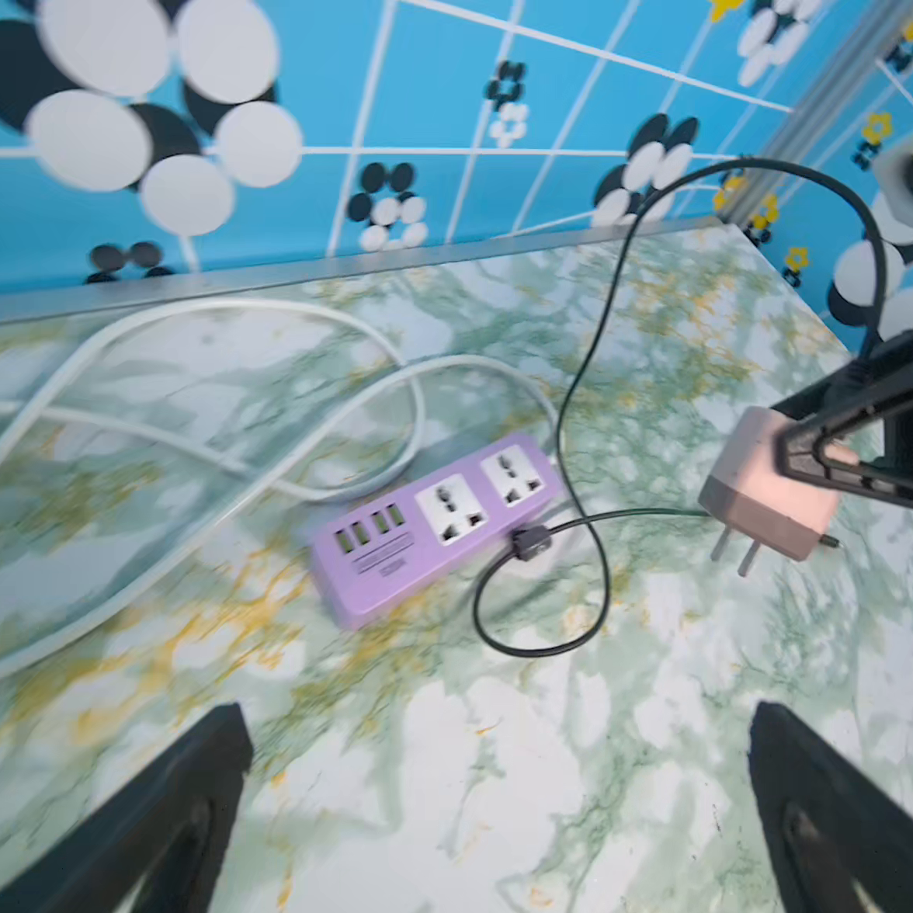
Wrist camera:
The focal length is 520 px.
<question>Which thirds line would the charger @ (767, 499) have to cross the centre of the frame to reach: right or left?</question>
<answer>left</answer>
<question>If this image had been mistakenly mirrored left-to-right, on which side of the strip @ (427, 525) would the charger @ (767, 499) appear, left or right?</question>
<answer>left</answer>
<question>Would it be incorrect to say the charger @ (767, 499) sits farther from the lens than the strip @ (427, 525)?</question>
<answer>yes</answer>
